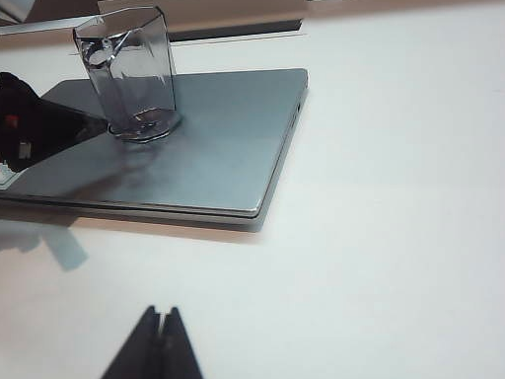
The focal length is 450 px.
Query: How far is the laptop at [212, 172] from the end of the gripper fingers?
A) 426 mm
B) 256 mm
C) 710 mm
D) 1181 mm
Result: B) 256 mm
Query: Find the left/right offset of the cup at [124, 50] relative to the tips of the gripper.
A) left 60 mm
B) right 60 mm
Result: A) left 60 mm
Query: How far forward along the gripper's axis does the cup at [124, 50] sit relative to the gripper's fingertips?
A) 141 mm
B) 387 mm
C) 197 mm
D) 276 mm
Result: D) 276 mm
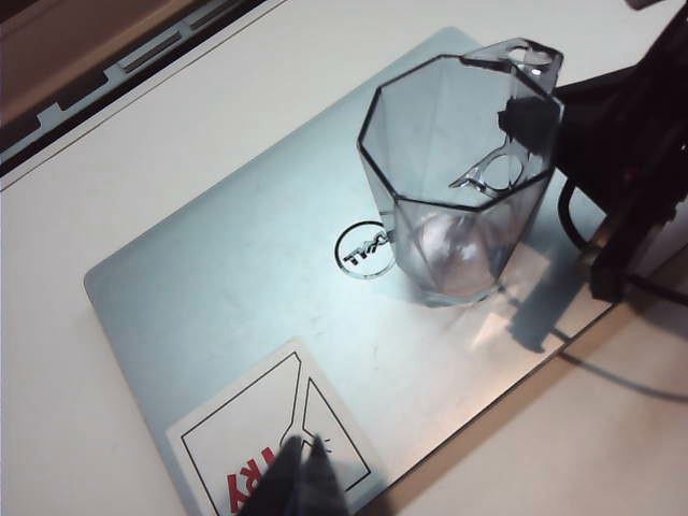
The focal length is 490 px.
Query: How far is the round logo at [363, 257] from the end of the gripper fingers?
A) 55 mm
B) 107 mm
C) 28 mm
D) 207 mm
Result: D) 207 mm
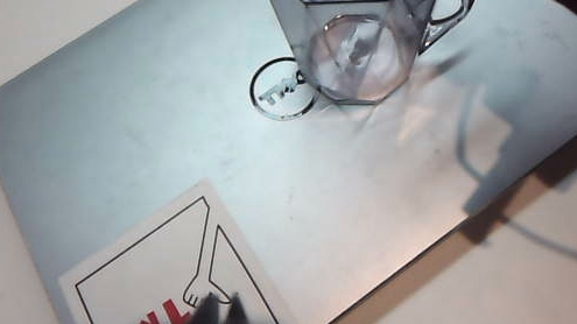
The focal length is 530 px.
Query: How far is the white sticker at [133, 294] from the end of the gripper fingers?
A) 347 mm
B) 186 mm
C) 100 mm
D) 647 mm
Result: B) 186 mm
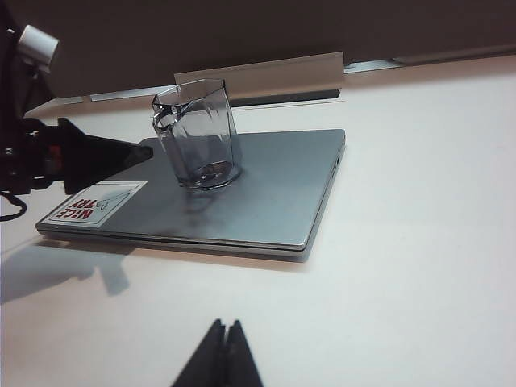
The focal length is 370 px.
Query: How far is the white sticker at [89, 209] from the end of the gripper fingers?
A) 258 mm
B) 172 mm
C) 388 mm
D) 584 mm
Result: C) 388 mm
